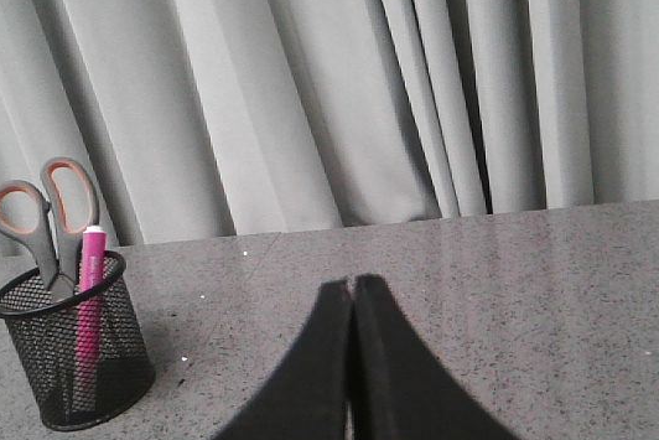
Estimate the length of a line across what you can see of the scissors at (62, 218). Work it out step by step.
Real size ≈ 6.9 cm
Edge pixels: (26, 247), (96, 192)
Size in pixels = √((96 - 26)² + (247 - 192)²) = 89 px
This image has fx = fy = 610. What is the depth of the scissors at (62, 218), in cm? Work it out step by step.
Depth = focal length · real size / size in pixels = 610 · 6.9 / 89 = 47.3 cm
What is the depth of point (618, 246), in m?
0.555
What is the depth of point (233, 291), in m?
0.589
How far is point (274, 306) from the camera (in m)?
0.550
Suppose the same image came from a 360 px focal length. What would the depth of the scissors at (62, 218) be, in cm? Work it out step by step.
Depth = focal length · real size / size in pixels = 360 · 6.9 / 89 = 27.9 cm
